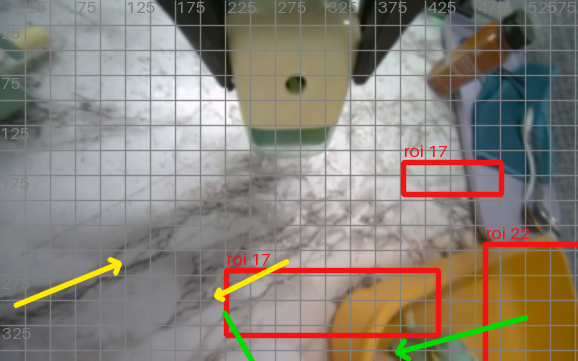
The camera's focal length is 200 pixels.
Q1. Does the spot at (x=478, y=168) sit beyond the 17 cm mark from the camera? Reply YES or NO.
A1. YES

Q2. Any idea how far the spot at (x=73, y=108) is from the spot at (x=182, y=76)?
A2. approx. 8 cm

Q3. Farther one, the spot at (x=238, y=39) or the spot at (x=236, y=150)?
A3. the spot at (x=236, y=150)

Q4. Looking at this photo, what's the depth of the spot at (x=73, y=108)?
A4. approx. 16 cm

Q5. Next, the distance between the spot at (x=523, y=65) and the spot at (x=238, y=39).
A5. approx. 67 cm

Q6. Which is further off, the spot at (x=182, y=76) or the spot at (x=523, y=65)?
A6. the spot at (x=523, y=65)

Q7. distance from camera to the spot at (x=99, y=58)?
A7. approx. 17 cm

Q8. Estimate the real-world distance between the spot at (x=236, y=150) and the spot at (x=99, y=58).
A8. approx. 13 cm

